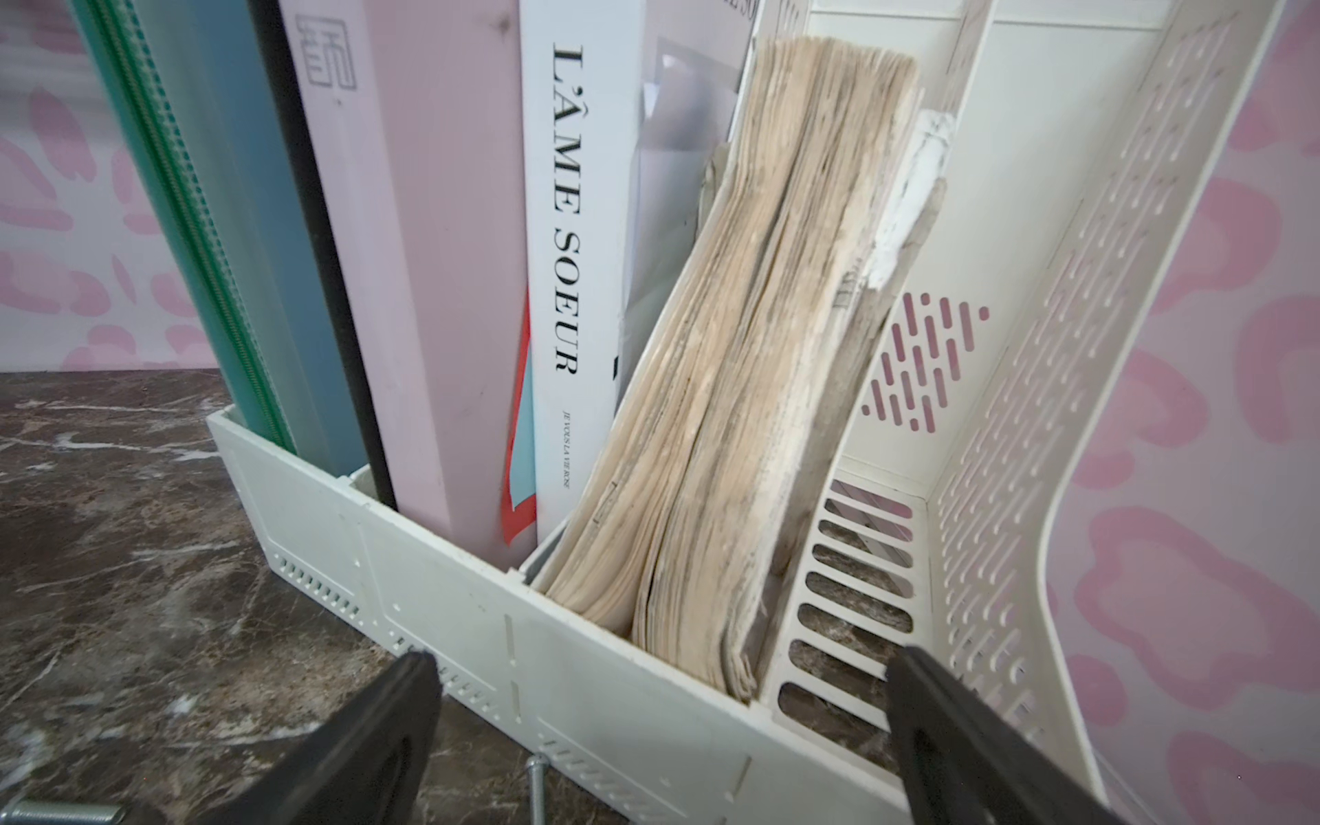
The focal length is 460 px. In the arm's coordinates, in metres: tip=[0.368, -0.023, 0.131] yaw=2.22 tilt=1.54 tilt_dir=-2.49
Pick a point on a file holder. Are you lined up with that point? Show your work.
File holder: pixel (443, 592)
Going straight down, the gripper lands: below the image
Offset right in the image ≈ -0.072 m
Offset up in the image ≈ 0.054 m
Image right, in the arm's axes = (cos(yaw), sin(yaw)) = (cos(2.22), sin(2.22)) = (-0.605, 0.797)
Image up, in the arm's axes = (-sin(yaw), cos(yaw)) = (-0.797, -0.605)
Move = offset right × image right + offset up × image up = -0.072 × (-0.605, 0.797) + 0.054 × (-0.797, -0.605) = (0.001, -0.090) m
New position = tip + move = (0.368, -0.023) + (0.001, -0.090) = (0.369, -0.113) m
Distance to move = √(0.001² + (-0.090)²) = 0.090 m
Lined up (within 0.02 m)? 0.090 ≥ 0.02, so no
